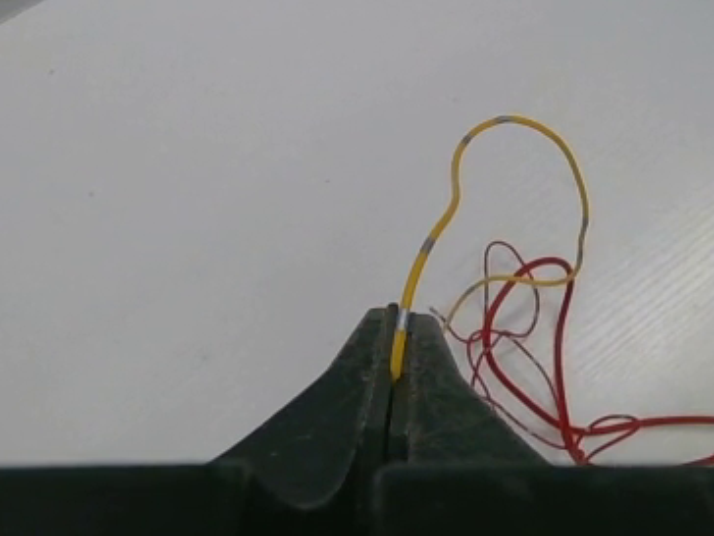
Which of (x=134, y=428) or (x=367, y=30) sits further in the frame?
(x=367, y=30)

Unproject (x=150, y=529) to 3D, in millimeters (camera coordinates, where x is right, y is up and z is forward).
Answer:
(-9, -11, 34)

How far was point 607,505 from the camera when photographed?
3.3 centimetres

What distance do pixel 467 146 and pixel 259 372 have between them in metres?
0.154

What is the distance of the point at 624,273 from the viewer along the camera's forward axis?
35.9 centimetres

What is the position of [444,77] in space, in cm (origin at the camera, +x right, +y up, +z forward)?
(4.8, 10.4, 41.2)

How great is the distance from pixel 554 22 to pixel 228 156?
0.194 m

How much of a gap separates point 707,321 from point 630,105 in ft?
0.403

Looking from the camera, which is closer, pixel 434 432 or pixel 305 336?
pixel 434 432

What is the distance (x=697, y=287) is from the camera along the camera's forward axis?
352mm

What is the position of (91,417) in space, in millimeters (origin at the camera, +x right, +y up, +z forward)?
(-119, -67, 361)

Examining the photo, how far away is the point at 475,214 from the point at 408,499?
350mm

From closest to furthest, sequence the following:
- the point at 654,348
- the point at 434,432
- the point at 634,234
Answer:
the point at 434,432 → the point at 654,348 → the point at 634,234

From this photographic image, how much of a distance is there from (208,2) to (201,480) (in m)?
0.448

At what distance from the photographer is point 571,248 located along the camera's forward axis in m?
0.366

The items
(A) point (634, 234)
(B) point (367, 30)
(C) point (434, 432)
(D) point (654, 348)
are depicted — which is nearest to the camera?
(C) point (434, 432)

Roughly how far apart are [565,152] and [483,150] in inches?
1.68

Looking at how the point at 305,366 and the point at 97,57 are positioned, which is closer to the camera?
the point at 305,366

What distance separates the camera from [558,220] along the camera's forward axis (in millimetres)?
373

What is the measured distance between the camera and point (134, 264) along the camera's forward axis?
15.27 inches

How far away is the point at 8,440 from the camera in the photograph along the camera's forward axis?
36.1 centimetres

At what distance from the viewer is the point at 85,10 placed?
0.453 m

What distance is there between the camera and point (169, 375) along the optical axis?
1.195 ft
